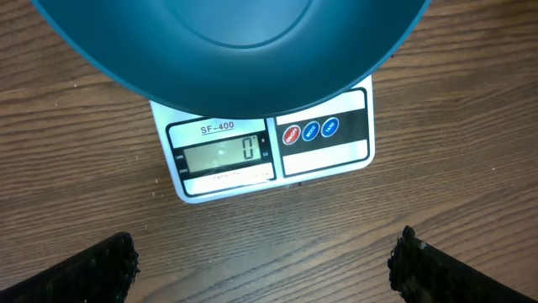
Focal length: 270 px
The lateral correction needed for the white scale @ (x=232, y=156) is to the left.
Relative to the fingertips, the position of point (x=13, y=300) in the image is lower.
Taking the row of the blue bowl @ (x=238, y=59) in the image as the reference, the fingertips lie below it.
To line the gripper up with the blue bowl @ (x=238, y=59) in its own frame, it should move 19 mm left and 49 mm up.
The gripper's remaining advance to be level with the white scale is 104 mm.
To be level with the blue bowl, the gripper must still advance 108 mm.
